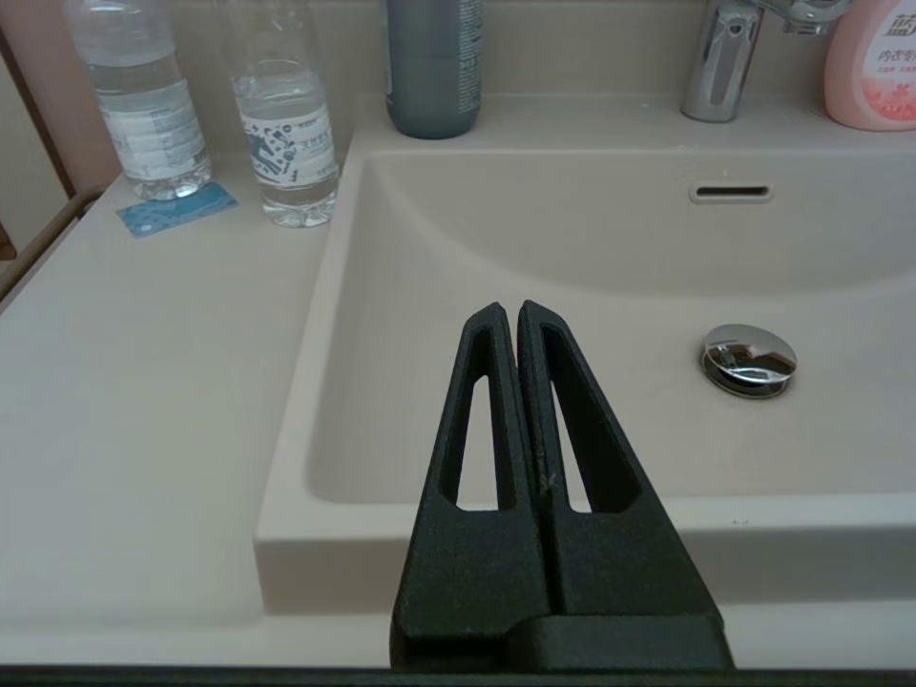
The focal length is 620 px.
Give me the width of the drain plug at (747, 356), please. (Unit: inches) Approximately 2.5 inches.
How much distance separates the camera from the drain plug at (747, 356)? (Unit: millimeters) Approximately 453 millimeters.
